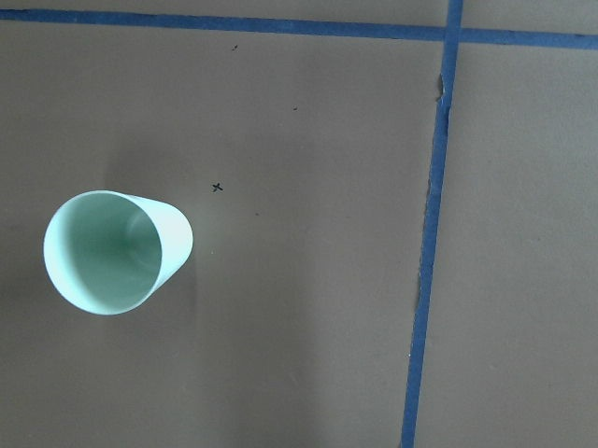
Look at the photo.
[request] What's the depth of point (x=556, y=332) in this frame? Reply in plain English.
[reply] Measured from the camera, point (x=556, y=332) is 0.323 m away.
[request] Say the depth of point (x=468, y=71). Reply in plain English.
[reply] The distance from the camera to point (x=468, y=71) is 0.313 m.
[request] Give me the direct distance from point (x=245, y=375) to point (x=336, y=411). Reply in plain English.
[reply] The segment joining point (x=245, y=375) and point (x=336, y=411) has a length of 0.078 m.
